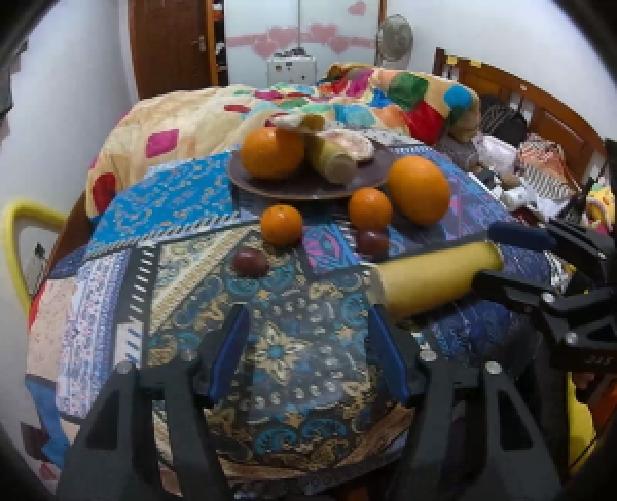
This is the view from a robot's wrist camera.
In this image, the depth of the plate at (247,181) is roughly 232 millimeters.
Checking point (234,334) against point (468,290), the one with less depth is point (234,334).
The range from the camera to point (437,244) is 186 millimeters.
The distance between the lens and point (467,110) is 522 millimeters.
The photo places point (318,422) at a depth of 99 millimeters.
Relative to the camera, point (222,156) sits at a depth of 313 millimeters.
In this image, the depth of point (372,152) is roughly 261 millimeters.
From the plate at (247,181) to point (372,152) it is 150 millimeters.
